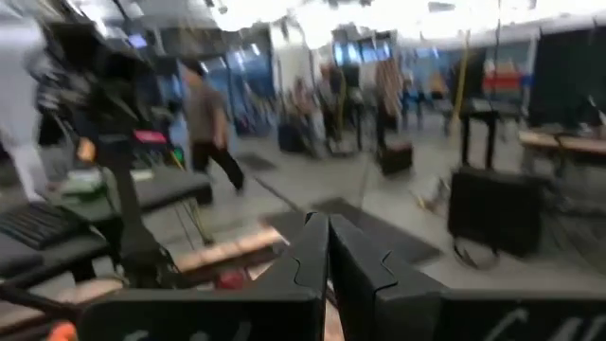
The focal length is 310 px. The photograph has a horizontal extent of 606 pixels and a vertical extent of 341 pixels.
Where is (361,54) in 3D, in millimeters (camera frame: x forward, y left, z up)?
(4809, -962, 1876)

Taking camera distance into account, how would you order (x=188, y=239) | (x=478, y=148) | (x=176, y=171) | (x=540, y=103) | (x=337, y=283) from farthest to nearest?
(x=478, y=148), (x=188, y=239), (x=540, y=103), (x=176, y=171), (x=337, y=283)

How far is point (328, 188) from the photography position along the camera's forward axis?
12.589 feet

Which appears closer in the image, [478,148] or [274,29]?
[478,148]

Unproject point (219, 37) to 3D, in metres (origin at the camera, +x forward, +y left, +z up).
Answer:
(5.370, 1.427, 2.399)

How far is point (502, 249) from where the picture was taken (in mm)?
2262

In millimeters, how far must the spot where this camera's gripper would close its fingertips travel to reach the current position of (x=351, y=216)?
3020

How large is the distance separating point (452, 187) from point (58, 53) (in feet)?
8.30

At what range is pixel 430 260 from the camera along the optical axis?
227.4cm

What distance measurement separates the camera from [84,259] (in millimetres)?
869

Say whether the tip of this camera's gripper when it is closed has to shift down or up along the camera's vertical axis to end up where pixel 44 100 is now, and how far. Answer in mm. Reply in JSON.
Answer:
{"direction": "up", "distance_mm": 110}

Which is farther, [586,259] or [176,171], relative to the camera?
[586,259]

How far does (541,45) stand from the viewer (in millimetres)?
2207

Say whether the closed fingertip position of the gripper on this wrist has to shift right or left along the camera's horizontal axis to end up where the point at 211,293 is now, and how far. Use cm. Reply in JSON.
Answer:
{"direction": "left", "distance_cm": 2.1}

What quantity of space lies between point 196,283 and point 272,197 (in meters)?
2.89

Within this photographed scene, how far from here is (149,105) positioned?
46.0 cm

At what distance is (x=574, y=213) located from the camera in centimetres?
248.5

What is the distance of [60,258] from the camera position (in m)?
0.84

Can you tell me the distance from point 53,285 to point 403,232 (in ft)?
8.05

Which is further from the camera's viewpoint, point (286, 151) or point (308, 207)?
point (286, 151)

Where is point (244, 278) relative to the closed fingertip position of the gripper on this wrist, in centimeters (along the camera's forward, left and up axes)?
(60.1, 13.9, -22.6)

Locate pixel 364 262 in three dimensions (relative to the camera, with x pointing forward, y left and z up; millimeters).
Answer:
(69, -14, -20)

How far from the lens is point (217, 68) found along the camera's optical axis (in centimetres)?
545.5

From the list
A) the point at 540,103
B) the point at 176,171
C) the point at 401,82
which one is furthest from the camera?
the point at 401,82

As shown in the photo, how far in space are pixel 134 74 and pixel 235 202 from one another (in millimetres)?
3194

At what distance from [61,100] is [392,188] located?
359.5 centimetres

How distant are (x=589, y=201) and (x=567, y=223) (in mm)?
239
